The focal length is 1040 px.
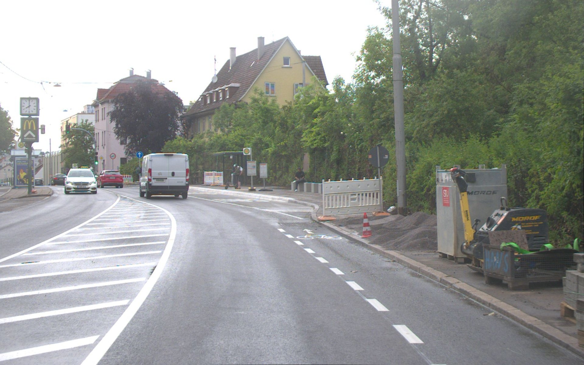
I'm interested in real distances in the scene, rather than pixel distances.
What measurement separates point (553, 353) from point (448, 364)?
1.25m

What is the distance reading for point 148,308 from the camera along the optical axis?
11230 millimetres

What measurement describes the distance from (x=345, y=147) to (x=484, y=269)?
42.8 m

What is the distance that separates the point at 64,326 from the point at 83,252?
909 centimetres

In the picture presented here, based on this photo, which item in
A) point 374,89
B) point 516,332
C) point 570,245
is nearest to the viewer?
point 516,332

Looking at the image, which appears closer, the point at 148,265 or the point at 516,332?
the point at 516,332

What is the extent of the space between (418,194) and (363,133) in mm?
24573

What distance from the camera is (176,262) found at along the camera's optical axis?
16.9 m

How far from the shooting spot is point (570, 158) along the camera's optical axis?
15038 mm

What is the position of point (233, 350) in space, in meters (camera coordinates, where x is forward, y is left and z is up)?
(8.75, 0.48, -1.43)

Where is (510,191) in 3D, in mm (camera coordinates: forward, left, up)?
(15499, -3282, -183)

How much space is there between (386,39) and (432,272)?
103 feet

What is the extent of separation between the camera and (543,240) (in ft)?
45.5

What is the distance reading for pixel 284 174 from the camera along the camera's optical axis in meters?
75.1

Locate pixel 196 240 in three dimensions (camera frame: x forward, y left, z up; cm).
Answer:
(2148, 194, -126)

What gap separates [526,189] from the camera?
1801cm

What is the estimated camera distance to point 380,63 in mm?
43975

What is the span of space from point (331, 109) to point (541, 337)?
48.0 m

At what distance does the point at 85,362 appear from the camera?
799 cm

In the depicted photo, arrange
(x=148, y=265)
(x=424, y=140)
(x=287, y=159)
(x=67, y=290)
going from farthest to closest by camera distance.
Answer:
1. (x=287, y=159)
2. (x=424, y=140)
3. (x=148, y=265)
4. (x=67, y=290)

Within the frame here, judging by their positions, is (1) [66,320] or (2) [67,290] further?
(2) [67,290]

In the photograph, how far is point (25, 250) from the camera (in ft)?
63.2
